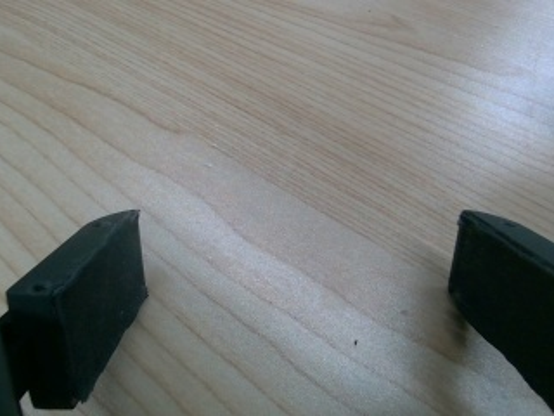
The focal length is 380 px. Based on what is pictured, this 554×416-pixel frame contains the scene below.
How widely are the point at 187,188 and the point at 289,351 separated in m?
0.055

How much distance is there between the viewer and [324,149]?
0.122m

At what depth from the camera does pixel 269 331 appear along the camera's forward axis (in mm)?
94

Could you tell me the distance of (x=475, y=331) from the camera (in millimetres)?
96

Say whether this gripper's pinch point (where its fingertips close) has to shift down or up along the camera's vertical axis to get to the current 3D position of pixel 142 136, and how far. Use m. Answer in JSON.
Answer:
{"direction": "up", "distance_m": 0.030}

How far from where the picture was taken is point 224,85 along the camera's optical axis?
0.134 meters

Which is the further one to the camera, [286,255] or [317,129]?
[317,129]

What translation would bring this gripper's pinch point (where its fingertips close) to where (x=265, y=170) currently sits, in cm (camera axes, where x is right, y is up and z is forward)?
(-0.9, 1.8, 0.5)

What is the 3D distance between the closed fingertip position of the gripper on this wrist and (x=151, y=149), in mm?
53

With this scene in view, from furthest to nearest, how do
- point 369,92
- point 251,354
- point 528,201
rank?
point 369,92, point 528,201, point 251,354

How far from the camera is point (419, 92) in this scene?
0.135 metres

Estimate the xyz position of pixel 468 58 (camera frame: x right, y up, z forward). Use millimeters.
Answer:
(73, 57, 144)

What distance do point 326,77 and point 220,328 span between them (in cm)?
9.5

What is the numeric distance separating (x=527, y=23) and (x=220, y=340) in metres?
0.170

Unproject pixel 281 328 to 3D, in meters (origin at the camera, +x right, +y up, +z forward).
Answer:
(0.001, -0.030, 0.095)

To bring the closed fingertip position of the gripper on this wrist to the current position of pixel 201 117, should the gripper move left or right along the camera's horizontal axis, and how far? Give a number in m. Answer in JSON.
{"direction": "left", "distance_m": 0.031}

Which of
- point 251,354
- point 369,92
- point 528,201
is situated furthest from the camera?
point 369,92

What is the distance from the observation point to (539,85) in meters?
0.138

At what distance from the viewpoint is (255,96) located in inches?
5.21

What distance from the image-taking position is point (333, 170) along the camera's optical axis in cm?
11.8

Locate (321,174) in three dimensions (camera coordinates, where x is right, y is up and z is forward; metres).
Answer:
(0.014, 0.010, 0.117)

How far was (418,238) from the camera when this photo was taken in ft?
0.353

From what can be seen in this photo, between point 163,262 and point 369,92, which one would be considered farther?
point 369,92

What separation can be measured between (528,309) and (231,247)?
69 mm

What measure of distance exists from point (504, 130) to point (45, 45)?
17.1 centimetres

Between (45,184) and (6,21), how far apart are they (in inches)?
3.45

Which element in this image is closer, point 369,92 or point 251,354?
point 251,354
